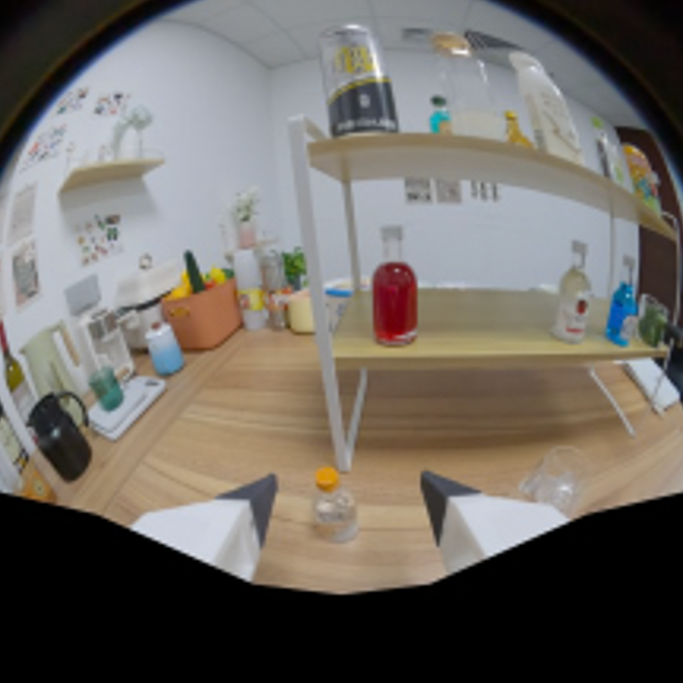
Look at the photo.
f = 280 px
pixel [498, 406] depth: 36.4 cm
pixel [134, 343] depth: 67.2 cm
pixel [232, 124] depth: 113.4 cm
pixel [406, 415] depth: 37.9 cm
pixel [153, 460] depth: 31.8 cm
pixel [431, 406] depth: 39.1 cm
